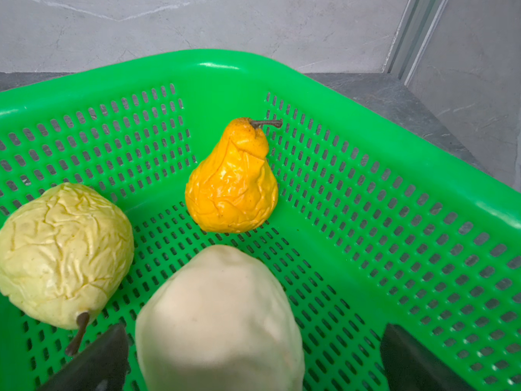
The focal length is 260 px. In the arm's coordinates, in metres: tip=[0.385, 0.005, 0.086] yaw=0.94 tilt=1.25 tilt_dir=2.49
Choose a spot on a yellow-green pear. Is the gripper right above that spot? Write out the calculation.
Yellow-green pear: at (62, 253)
Where the gripper would land: (261, 341)
Gap right in the picture ≈ -0.096 m
Gap up in the picture ≈ 0.035 m
Picture right, in the arm's axes = (cos(yaw), sin(yaw)) = (cos(0.94), sin(0.94)) = (0.590, 0.808)
Picture up, in the arm's axes = (-sin(yaw), cos(yaw)) = (-0.808, 0.590)
Move = gap right × picture right + gap up × picture up = -0.096 × (0.590, 0.808) + 0.035 × (-0.808, 0.590) = (-0.085, -0.057) m
Goal = tip + move = (0.385, 0.005) + (-0.085, -0.057) = (0.300, -0.052) m
Distance to move = √((-0.085)² + (-0.057)²) = 0.102 m
Lined up (within 0.02 m)? 0.102 ≥ 0.02, so no
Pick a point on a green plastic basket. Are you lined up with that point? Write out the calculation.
Green plastic basket: at (424, 236)
Where the gripper would land: (261, 341)
Gap right in the picture ≈ 0.089 m
Gap up in the picture ≈ 0.051 m
Picture right, in the arm's axes = (cos(yaw), sin(yaw)) = (cos(0.94), sin(0.94)) = (0.590, 0.808)
Picture up, in the arm's axes = (-sin(yaw), cos(yaw)) = (-0.808, 0.590)
Move = gap right × picture right + gap up × picture up = 0.089 × (0.590, 0.808) + 0.051 × (-0.808, 0.590) = (0.011, 0.102) m
Goal = tip + move = (0.385, 0.005) + (0.011, 0.102) = (0.396, 0.107) m
Distance to move = √(0.011² + 0.102²) = 0.103 m
Lined up (within 0.02 m)? 0.103 ≥ 0.02, so no
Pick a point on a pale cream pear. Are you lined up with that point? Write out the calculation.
Pale cream pear: at (220, 324)
Where the gripper would land: (261, 341)
Gap right in the picture ≈ -0.016 m
Gap up in the picture ≈ 0.003 m
Picture right, in the arm's axes = (cos(yaw), sin(yaw)) = (cos(0.94), sin(0.94)) = (0.590, 0.808)
Picture up, in the arm's axes = (-sin(yaw), cos(yaw)) = (-0.808, 0.590)
Move = gap right × picture right + gap up × picture up = -0.016 × (0.590, 0.808) + 0.003 × (-0.808, 0.590) = (-0.012, -0.011) m
Goal = tip + move = (0.385, 0.005) + (-0.012, -0.011) = (0.373, -0.006) m
Distance to move = √((-0.012)² + (-0.011)²) = 0.016 m
Lined up (within 0.02 m)? 0.016 < 0.02, so yes
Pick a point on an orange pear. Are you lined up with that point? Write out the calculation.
Orange pear: at (231, 192)
Where the gripper would land: (261, 341)
Gap right in the picture ≈ -0.019 m
Gap up in the picture ≈ 0.087 m
Picture right, in the arm's axes = (cos(yaw), sin(yaw)) = (cos(0.94), sin(0.94)) = (0.590, 0.808)
Picture up, in the arm's axes = (-sin(yaw), cos(yaw)) = (-0.808, 0.590)
Move = gap right × picture right + gap up × picture up = -0.019 × (0.590, 0.808) + 0.087 × (-0.808, 0.590) = (-0.082, 0.036) m
Goal = tip + move = (0.385, 0.005) + (-0.082, 0.036) = (0.303, 0.041) m
Distance to move = √((-0.082)² + 0.036²) = 0.090 m
Lined up (within 0.02 m)? 0.090 ≥ 0.02, so no
